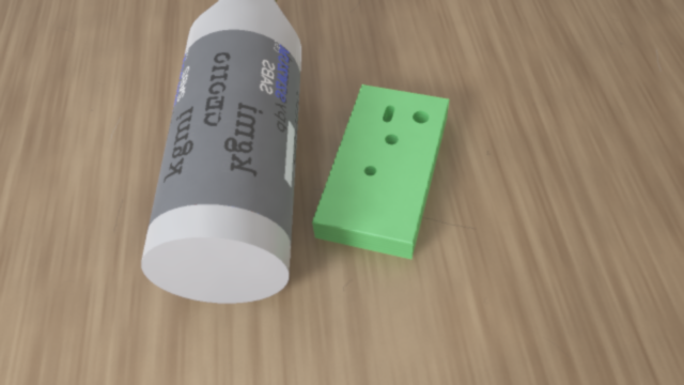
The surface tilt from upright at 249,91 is 65 deg.
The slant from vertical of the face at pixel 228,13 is 85 deg.
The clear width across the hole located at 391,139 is 0.7 centimetres.
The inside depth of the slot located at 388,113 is 0.9 centimetres.
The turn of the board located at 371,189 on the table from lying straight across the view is 74 deg.
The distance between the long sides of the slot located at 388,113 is 0.5 centimetres.
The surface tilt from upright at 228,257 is 0 deg.
